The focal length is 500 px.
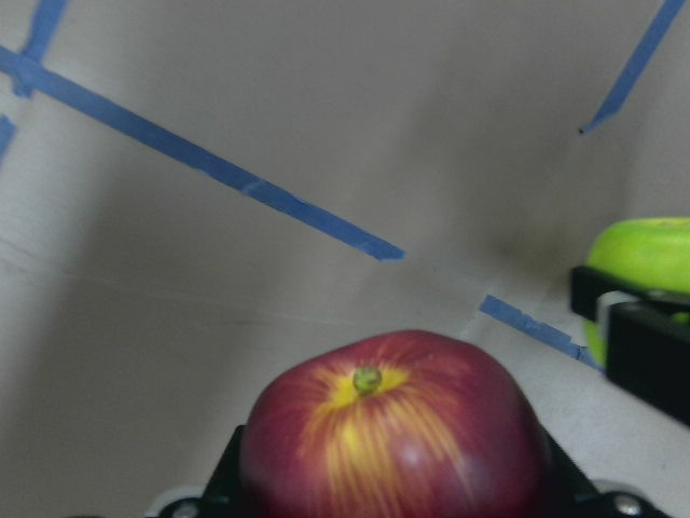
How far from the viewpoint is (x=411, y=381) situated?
0.415ft

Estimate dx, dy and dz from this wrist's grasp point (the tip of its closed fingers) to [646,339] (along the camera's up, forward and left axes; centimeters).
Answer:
(3.2, 0.3, -8.5)

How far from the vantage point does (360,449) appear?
113 mm

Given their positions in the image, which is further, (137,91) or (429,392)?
(137,91)

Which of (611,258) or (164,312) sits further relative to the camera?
(164,312)

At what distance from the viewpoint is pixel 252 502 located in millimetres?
118

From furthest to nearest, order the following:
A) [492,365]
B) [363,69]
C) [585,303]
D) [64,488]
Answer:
[64,488], [363,69], [585,303], [492,365]

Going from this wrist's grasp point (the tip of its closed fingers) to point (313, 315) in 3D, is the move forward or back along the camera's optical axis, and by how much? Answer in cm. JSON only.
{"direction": "forward", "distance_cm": 9.1}

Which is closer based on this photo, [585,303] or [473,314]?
[585,303]

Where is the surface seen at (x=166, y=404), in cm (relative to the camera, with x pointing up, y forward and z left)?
(-7.1, 25.0, 9.1)

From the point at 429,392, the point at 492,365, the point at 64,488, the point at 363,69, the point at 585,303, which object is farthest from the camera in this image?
the point at 64,488

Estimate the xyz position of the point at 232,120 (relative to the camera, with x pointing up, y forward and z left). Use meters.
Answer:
(0.063, 0.224, 0.052)

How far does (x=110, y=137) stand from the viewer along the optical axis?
21.8cm

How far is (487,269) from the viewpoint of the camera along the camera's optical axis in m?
0.26

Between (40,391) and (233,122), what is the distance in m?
0.16

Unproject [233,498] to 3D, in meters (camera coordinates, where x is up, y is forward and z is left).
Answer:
(-0.054, 0.115, 0.026)

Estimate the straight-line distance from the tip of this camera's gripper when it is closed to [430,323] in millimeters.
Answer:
109

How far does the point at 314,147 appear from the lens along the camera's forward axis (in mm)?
233

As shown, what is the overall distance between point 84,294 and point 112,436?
0.07 meters

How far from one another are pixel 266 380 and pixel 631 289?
17.0 centimetres

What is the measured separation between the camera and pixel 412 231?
249mm

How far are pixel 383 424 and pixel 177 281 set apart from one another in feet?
0.50

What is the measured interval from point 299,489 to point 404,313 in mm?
154

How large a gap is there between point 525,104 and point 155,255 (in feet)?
0.63

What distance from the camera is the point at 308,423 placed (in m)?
0.12

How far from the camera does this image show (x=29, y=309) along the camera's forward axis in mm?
229

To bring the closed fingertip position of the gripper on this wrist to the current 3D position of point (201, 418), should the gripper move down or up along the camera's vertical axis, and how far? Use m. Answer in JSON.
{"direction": "down", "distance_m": 0.023}
